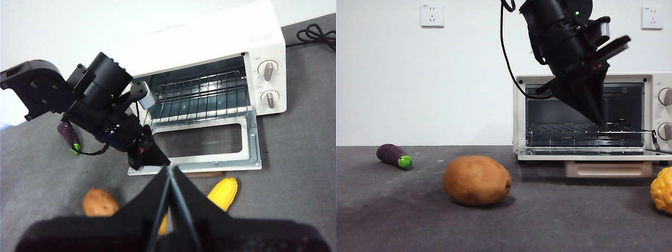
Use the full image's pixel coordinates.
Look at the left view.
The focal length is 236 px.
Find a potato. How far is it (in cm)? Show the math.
Position in the image: (100, 203)
Edge pixels: (82, 202), (117, 202)
Apparent span = 117 - 82 = 35 px
Physical span ~ 7.8 cm
Distance = focal length * physical span / apparent span = 236 * 7.8 / 35 = 52.6 cm
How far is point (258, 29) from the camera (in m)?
0.470
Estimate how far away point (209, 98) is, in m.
0.627
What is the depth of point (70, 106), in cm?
33.4
